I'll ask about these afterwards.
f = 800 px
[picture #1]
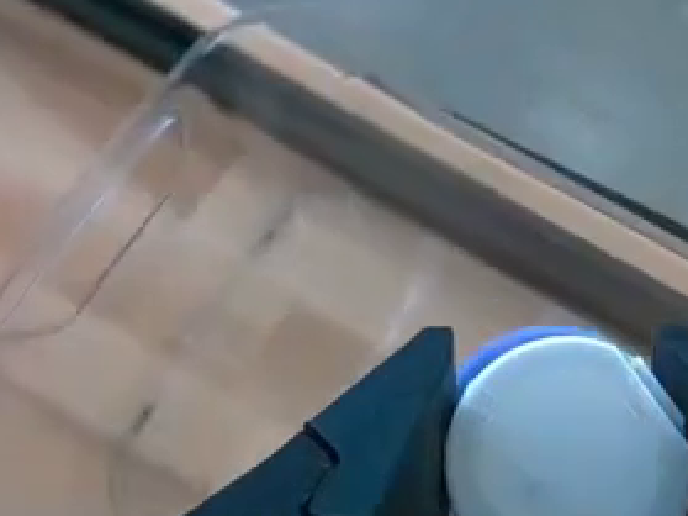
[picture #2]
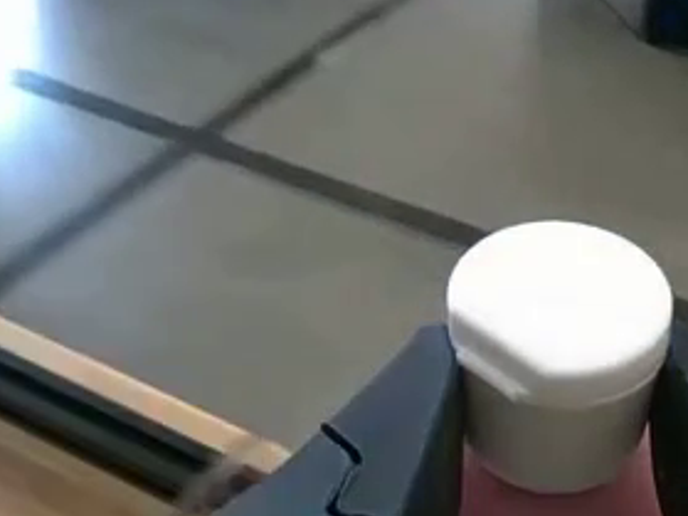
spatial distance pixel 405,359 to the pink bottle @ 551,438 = 20 millimetres
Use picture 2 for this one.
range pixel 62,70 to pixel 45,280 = 854 millimetres
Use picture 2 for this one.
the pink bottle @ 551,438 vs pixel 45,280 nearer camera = the pink bottle @ 551,438
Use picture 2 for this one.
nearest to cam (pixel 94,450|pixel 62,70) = pixel 94,450
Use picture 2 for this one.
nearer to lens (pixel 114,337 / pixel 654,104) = pixel 114,337
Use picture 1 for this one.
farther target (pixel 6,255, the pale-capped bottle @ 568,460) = pixel 6,255
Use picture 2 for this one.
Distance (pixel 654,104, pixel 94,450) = 2103 millimetres
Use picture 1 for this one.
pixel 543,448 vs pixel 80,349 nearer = pixel 543,448
